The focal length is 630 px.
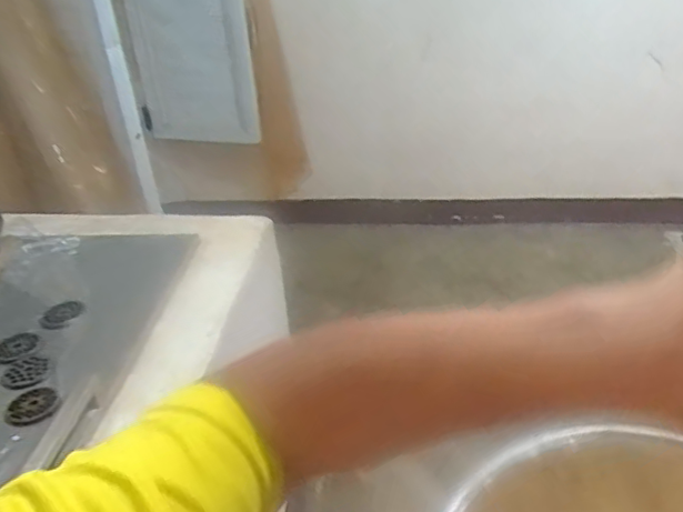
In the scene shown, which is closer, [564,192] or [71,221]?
[71,221]

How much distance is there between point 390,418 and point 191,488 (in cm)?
10.0

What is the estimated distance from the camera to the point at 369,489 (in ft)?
5.471

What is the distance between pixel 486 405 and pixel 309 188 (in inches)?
100.87

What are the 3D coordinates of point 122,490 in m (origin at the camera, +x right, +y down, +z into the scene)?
(-0.089, 0.097, 0.270)

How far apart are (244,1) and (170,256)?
4.101ft

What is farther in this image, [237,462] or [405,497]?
[405,497]

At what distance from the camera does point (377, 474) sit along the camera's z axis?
167.5 centimetres

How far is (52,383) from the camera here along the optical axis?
99.6cm

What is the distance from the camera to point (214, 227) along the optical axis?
137.3cm

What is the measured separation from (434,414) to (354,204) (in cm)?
256.9

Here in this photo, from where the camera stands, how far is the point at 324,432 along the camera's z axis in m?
0.329

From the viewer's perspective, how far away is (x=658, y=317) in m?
0.252

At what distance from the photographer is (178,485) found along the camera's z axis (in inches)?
11.20

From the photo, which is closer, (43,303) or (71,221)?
(43,303)

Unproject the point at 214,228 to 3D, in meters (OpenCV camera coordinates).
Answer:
(-0.263, -0.059, 1.374)

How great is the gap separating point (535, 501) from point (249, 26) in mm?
1984

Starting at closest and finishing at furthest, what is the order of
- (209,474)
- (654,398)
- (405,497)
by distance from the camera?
(654,398) → (209,474) → (405,497)

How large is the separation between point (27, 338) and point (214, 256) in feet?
1.289

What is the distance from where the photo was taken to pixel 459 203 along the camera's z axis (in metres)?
2.771

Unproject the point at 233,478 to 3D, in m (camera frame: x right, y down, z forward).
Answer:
(-0.049, 0.103, 0.298)

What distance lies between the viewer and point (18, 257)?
1264mm

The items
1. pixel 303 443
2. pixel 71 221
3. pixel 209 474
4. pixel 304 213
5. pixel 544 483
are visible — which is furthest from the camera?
pixel 304 213
